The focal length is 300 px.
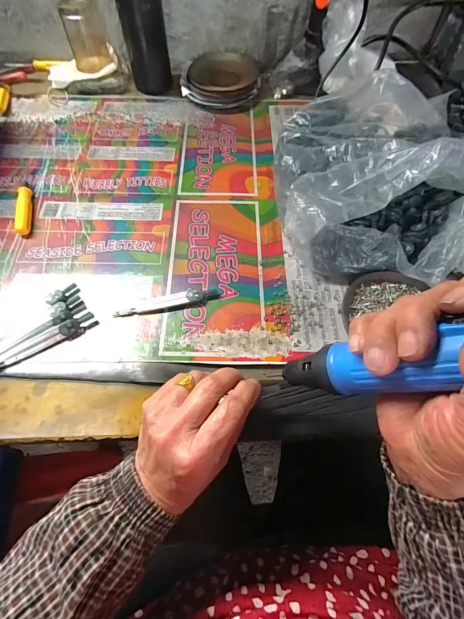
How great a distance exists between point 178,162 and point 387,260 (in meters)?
0.32

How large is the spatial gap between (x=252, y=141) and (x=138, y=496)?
475mm

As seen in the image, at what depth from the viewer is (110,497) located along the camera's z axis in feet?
0.74

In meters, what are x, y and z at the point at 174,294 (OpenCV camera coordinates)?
(-0.064, -0.017, 0.333)

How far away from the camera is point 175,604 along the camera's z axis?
0.913ft

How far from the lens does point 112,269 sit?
0.35m

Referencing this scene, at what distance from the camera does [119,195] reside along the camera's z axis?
0.40 meters

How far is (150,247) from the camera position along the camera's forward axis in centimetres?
36.4

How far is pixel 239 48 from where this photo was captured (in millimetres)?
529

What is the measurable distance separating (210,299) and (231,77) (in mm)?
415

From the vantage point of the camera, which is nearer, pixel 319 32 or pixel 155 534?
pixel 155 534

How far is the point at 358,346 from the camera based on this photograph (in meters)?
0.17

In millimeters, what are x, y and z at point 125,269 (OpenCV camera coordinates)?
(-123, -46, 346)

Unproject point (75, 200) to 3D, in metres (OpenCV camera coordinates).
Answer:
(-0.206, -0.144, 0.396)

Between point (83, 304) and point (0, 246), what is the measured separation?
13.7cm

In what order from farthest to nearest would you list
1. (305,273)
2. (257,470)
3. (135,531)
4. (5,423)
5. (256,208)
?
1. (257,470)
2. (256,208)
3. (305,273)
4. (5,423)
5. (135,531)

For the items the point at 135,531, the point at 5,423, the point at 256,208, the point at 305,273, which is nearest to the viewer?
the point at 135,531

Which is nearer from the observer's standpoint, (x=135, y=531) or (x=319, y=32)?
(x=135, y=531)

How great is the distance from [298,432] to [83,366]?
21.2 cm

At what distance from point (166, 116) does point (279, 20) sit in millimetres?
235

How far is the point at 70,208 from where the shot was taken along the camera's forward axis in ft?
1.27

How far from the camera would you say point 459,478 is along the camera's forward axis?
0.15 m

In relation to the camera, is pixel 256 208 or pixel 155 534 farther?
pixel 256 208
